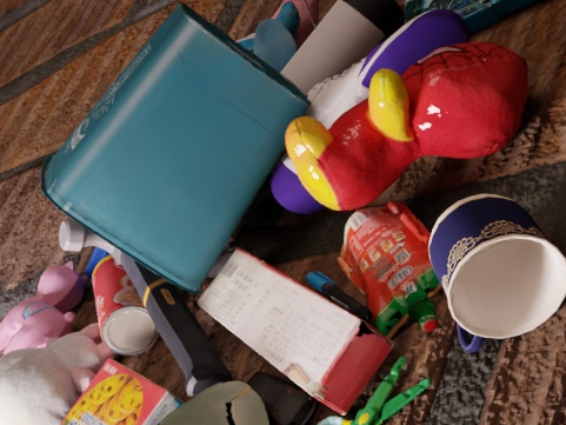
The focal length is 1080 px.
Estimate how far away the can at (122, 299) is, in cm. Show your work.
Opposite edges: (97, 261), (142, 354)
Physical span: about 11.6 cm
Apparent span = sqrt((142 - 97)^2 + (354 - 261)^2) = 103 px
Depth = focal length * physical span / apparent span = 1080 * 11.6 / 103 = 121.6 cm
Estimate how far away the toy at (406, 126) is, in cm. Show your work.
Opposite edges: (295, 170), (528, 74)
Physical span: about 22.1 cm
Apparent span = sqrt((528 - 295)^2 + (170 - 74)^2) = 252 px
Depth = focal length * physical span / apparent span = 1080 * 22.1 / 252 = 94.7 cm
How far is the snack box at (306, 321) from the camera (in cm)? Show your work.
Opposite edges: (218, 272), (369, 381)
Physical span: about 16.8 cm
Apparent span = sqrt((369 - 218)^2 + (381 - 272)^2) = 186 px
Depth = focal length * physical span / apparent span = 1080 * 16.8 / 186 = 97.5 cm
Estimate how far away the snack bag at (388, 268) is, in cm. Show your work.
Opposite edges: (352, 213), (433, 330)
Physical span: about 12.1 cm
Apparent span = sqrt((433 - 352)^2 + (330 - 213)^2) = 142 px
Depth = focal length * physical span / apparent span = 1080 * 12.1 / 142 = 92.0 cm
